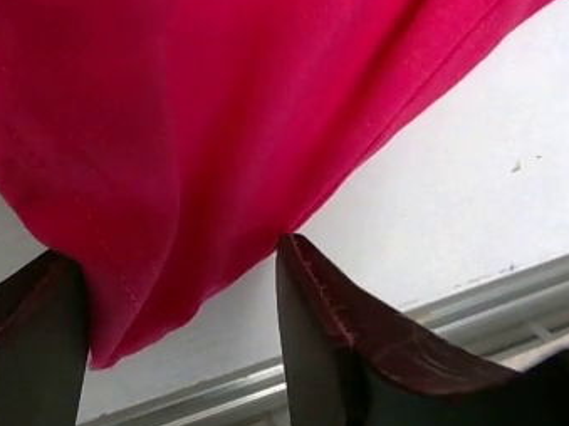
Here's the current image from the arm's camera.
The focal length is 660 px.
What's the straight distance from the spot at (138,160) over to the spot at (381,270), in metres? Approx. 0.083 meters
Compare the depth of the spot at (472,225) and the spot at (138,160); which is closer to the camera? The spot at (138,160)
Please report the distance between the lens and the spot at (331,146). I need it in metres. Approx. 0.152 meters
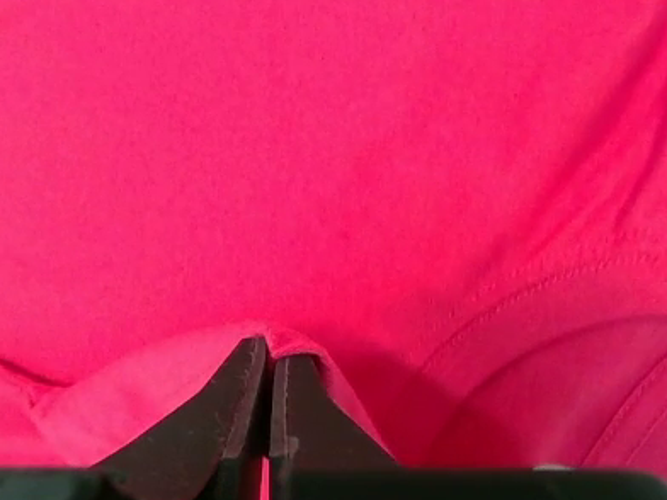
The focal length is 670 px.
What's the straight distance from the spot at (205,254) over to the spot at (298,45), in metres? Approx. 0.083 meters
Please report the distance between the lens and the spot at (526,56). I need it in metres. Approx. 0.208 meters
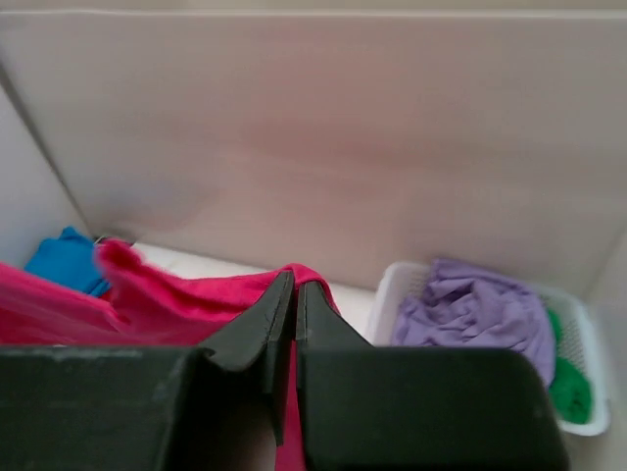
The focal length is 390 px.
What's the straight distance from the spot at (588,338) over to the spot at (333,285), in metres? Approx. 0.485 meters
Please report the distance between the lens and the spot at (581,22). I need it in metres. Approx. 0.441 meters
